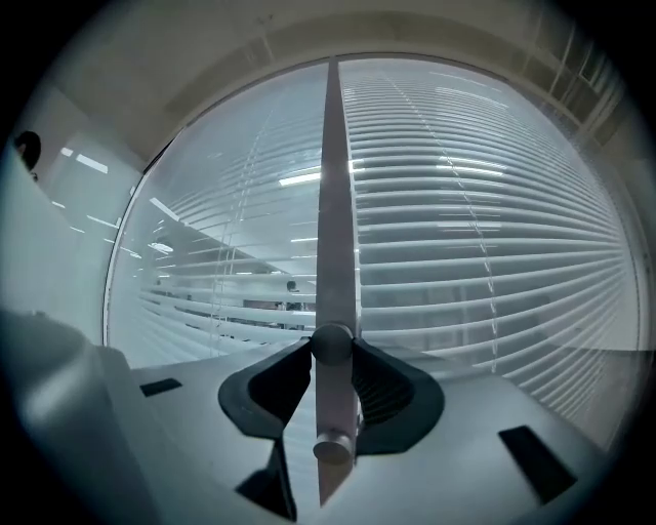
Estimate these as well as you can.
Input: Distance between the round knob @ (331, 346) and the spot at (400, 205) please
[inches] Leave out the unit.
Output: 5.9
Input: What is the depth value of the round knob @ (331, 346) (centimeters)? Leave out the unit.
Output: 10.6
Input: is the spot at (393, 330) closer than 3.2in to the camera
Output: No
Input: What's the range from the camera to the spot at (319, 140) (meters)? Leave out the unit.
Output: 0.212
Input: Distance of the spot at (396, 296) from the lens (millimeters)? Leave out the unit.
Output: 131
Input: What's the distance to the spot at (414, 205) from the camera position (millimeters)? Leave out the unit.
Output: 150
